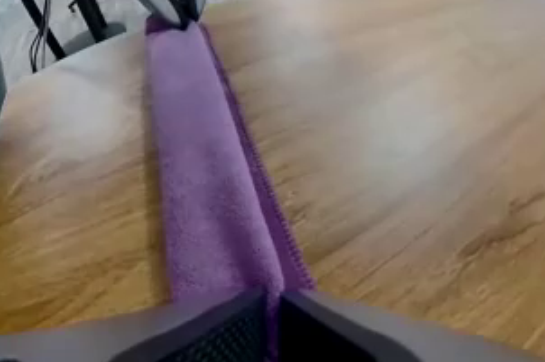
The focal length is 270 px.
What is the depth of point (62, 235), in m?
0.142
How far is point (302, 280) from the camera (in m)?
0.126
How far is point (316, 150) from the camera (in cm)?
17.0
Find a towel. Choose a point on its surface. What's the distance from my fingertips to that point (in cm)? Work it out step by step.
Where the fingertips would meet: at (261, 282), depth ≈ 10.7 cm
Towel: at (231, 244), depth ≈ 13.1 cm
Ahead = object depth - fingertip depth = 13.1 - 10.7 = 2.4 cm
Right of the fingertips ≈ -1.7 cm
Down from the fingertips ≈ -0.8 cm
Straight-line distance = √(ahead² + right² + down²) = √(2.4² + (-1.7)² + (-0.8)²) = 3.0 cm
